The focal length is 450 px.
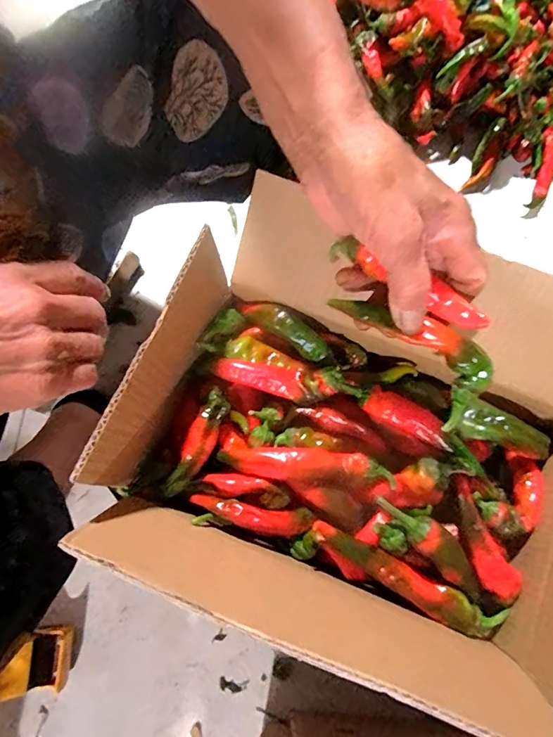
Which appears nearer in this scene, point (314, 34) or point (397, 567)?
point (314, 34)

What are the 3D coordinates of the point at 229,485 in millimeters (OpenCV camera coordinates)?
(-34, 85, 324)

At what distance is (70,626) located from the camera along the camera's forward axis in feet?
1.82

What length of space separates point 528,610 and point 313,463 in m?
0.18

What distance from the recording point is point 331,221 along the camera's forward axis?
265 mm

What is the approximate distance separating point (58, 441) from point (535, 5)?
903mm

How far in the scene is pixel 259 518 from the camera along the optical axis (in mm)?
312

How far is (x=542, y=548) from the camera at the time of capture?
321 mm

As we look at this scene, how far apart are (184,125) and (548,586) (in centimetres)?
42.2

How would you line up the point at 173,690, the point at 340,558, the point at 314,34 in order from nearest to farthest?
1. the point at 314,34
2. the point at 340,558
3. the point at 173,690

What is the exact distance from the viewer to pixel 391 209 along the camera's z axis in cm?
22.2

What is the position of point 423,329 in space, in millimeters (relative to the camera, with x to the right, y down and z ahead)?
(88, -23, 267)

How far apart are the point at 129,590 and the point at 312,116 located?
0.59m

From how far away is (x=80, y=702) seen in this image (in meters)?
0.54

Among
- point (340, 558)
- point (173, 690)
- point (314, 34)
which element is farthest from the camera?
point (173, 690)

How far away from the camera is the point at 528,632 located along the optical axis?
0.987 feet

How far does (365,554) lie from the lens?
1.017ft

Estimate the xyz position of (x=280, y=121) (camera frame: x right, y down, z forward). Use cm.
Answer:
(0.2, -14.1, 25.5)

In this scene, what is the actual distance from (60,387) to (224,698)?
497 mm

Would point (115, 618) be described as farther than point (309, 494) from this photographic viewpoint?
Yes

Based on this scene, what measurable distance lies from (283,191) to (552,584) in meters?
0.33

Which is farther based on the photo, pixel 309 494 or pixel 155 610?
pixel 155 610

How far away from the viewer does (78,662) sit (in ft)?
1.79
